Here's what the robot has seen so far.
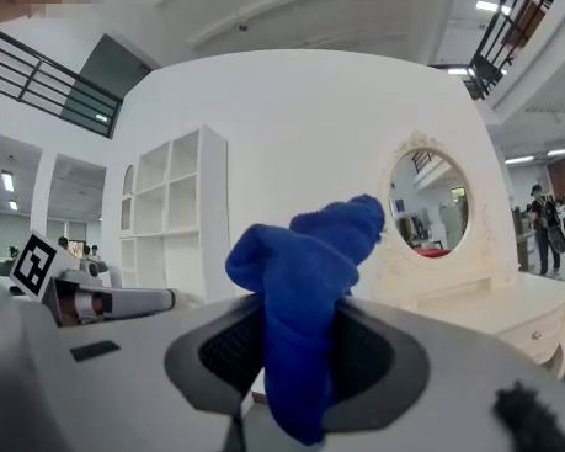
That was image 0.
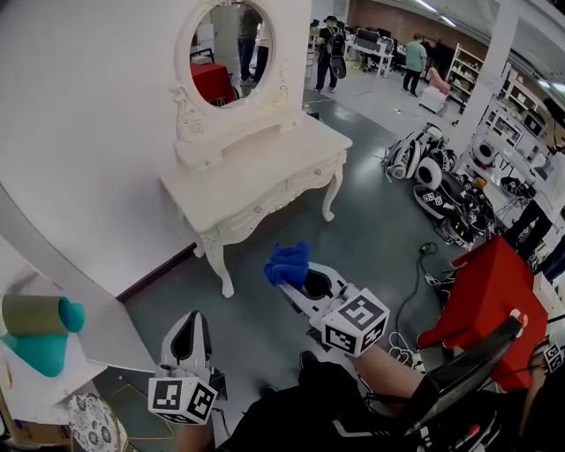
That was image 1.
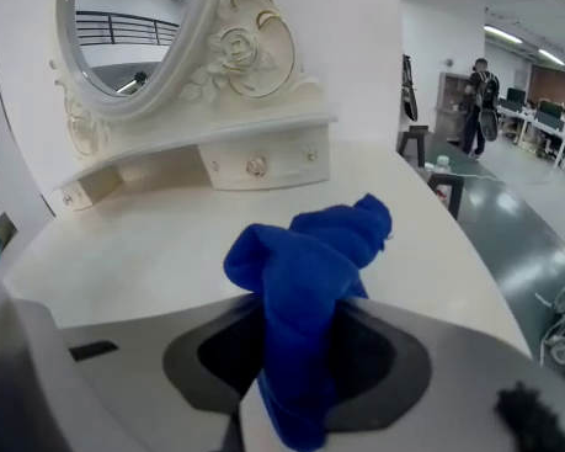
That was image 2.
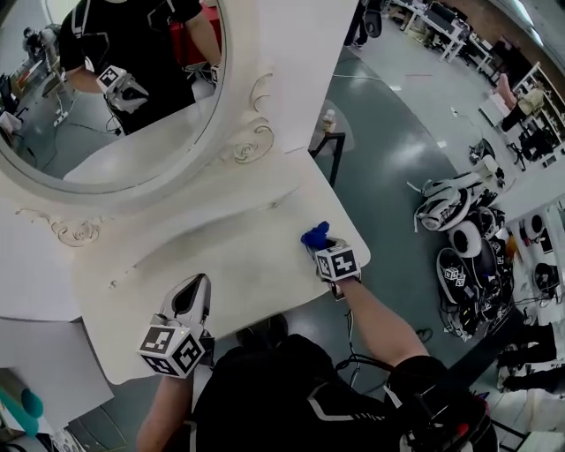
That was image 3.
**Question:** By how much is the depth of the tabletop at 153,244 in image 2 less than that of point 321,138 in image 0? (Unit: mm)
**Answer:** 795 millimeters

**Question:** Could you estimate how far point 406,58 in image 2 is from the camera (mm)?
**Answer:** ~1200 millimeters

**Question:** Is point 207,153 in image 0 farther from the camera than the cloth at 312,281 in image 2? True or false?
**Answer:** true

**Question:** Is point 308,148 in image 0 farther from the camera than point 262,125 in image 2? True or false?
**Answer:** true

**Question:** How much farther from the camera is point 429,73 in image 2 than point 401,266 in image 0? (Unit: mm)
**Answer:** 897 millimeters

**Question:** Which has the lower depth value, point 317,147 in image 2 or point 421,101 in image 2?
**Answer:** point 317,147 in image 2

